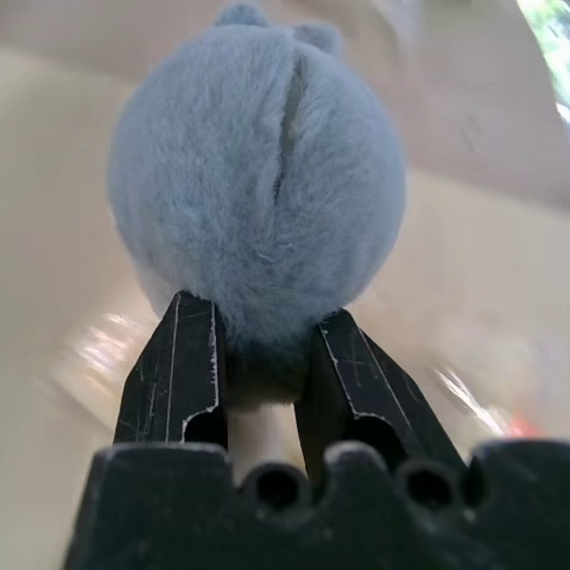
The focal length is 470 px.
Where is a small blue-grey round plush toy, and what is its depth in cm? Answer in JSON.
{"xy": [257, 160], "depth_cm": 7.6}
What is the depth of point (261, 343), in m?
0.08
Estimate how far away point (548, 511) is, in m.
0.05
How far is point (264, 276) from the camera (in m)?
0.08
